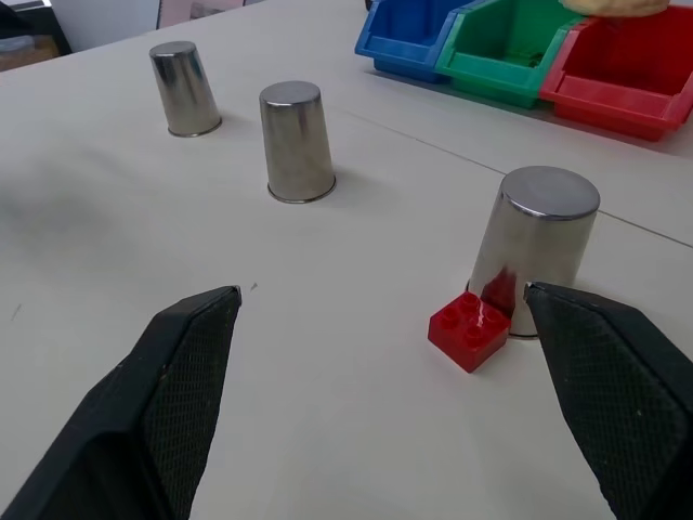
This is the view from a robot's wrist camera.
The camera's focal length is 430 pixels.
- How far from the camera would you say the point at (170, 478) is? Don't use digits.
- Sixty-four millimetres
- Along the viewing direction, how far away is the block? Don't use digits.
- Two hundred eleven millimetres
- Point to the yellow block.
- No yellow block in this image
